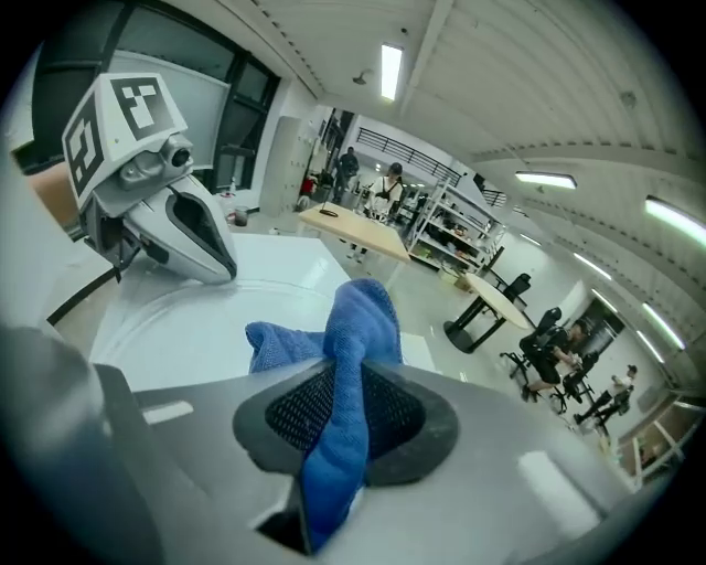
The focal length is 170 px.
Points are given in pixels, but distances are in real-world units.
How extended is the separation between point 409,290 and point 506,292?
232.7cm

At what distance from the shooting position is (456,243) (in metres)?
3.911

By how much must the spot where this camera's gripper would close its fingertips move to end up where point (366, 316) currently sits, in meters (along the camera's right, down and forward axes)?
(0.017, -0.026, 0.006)

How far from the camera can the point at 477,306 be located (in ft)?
5.454

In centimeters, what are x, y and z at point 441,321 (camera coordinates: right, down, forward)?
(125.4, 63.1, 213.4)

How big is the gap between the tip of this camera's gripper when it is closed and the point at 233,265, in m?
0.125

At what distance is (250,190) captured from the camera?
2472 millimetres

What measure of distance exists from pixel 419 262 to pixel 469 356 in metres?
2.559

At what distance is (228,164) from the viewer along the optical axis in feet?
6.544

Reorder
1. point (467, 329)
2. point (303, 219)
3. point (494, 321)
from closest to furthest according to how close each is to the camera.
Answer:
1. point (303, 219)
2. point (467, 329)
3. point (494, 321)

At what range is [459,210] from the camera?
3.460m

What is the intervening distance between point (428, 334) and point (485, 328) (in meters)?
1.649

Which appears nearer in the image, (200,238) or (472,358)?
(200,238)

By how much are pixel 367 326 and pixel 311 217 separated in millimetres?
1310

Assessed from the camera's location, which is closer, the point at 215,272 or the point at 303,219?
the point at 215,272

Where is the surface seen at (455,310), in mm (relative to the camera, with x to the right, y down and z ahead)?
(1747, 575, 2546)

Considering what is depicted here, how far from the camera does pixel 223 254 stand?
0.128 m

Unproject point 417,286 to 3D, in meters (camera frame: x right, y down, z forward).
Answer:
(1.117, 0.160, 2.751)

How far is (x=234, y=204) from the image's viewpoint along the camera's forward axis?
195.3 cm

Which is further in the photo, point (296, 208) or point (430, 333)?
point (296, 208)

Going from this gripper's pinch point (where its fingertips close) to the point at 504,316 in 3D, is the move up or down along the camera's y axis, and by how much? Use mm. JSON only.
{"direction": "down", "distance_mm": 331}

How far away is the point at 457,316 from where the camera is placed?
2424 millimetres

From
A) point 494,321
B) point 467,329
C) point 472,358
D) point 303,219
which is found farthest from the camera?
point 494,321

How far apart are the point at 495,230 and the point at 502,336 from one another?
244.5 centimetres

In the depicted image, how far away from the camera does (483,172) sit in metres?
2.824

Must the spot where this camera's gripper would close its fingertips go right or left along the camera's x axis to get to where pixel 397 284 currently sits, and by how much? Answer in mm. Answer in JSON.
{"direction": "right", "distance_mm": 705}

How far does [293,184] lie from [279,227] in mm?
1063
